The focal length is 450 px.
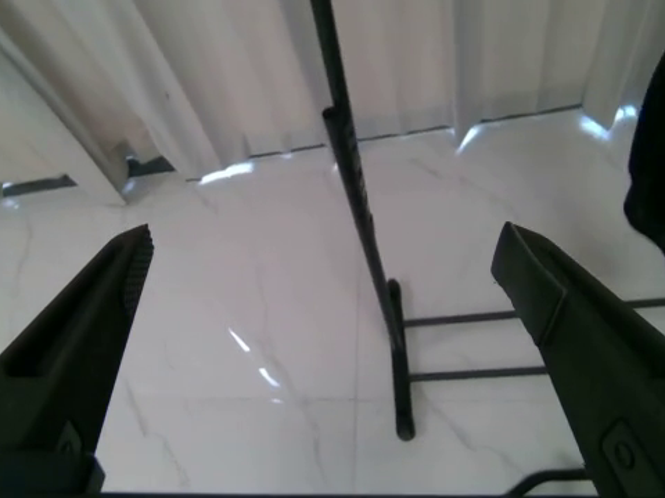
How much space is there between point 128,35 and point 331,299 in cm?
94.8

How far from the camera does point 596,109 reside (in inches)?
55.38

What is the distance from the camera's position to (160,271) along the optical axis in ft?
4.748

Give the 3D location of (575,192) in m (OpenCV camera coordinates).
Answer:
(0.670, -0.155, 1.319)

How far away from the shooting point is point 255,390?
1157 millimetres

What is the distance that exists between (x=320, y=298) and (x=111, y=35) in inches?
37.21

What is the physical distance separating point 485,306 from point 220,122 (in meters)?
1.031

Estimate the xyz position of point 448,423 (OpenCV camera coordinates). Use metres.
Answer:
(0.255, 0.393, 1.031)

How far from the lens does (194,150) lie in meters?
1.586

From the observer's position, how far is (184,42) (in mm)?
1277

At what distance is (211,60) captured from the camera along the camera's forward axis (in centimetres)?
133.6

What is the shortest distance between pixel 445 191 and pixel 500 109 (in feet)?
1.126

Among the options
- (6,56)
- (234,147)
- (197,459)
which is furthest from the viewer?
(234,147)

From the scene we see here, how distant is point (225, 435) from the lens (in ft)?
3.616

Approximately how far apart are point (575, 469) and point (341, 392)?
0.501 meters

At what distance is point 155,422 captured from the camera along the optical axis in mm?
1151

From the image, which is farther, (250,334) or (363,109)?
(363,109)

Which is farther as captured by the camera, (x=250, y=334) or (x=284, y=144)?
(x=284, y=144)

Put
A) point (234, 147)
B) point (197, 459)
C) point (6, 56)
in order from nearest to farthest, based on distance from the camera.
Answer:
point (197, 459) < point (6, 56) < point (234, 147)

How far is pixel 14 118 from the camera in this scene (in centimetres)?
136.9

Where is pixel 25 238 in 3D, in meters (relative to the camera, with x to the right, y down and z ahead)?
(-1.229, -0.041, 1.679)

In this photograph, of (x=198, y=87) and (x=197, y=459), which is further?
(x=198, y=87)

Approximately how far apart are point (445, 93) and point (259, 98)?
58.6 cm
